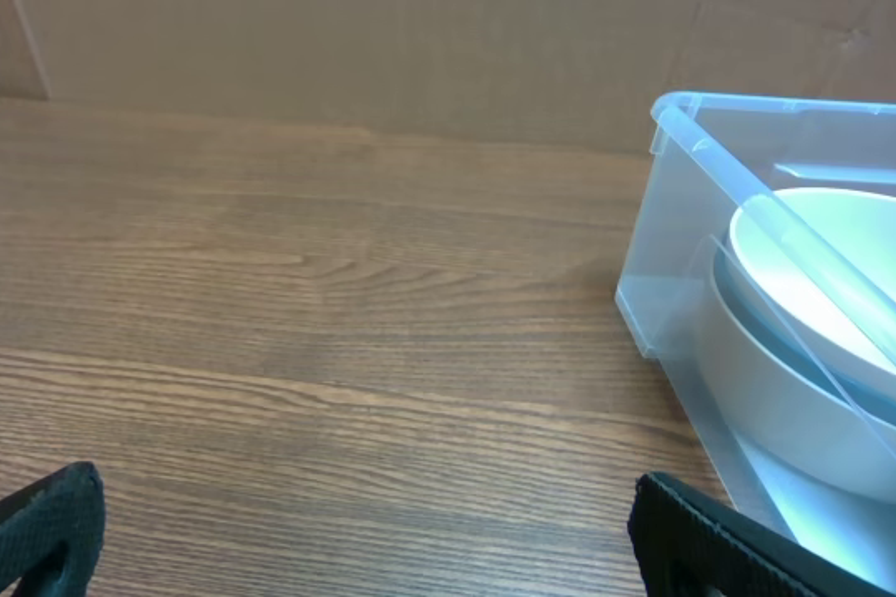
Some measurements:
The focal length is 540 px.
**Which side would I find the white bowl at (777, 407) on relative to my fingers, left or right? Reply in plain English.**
To reach the white bowl at (777, 407), the hand has to go right.

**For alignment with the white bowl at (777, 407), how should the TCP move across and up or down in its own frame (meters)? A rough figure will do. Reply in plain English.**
To line the gripper up with the white bowl at (777, 407) in its own frame, it should move 0.19 meters to the right and 0.08 meters down.

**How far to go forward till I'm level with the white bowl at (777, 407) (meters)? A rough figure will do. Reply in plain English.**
In the gripper's forward direction, the gap from the tips to the white bowl at (777, 407) measures 0.13 meters.

